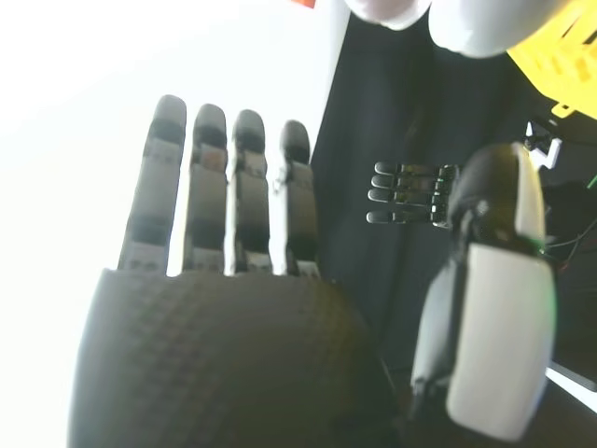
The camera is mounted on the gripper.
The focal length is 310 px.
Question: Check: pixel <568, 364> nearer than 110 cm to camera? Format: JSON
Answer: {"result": true}

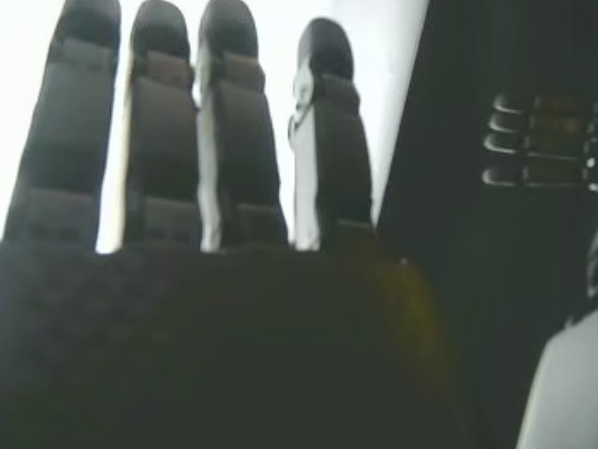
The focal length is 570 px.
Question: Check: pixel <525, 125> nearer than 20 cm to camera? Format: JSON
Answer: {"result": false}

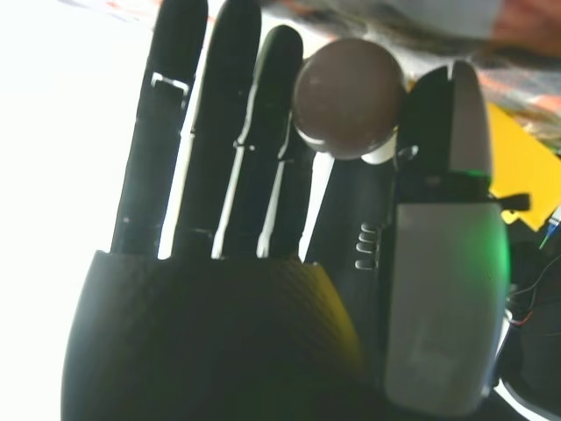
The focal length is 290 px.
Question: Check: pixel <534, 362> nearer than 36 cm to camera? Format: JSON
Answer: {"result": false}

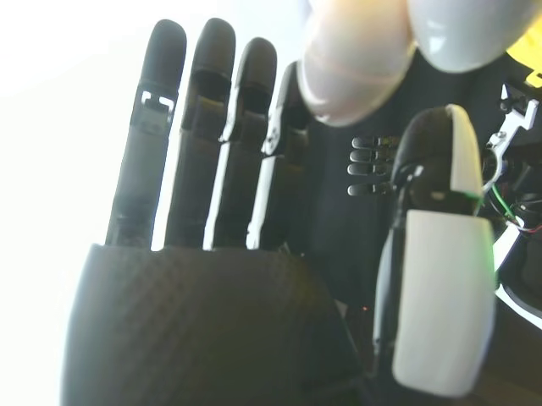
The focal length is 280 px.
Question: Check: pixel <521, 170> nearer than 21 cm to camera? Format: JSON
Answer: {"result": false}

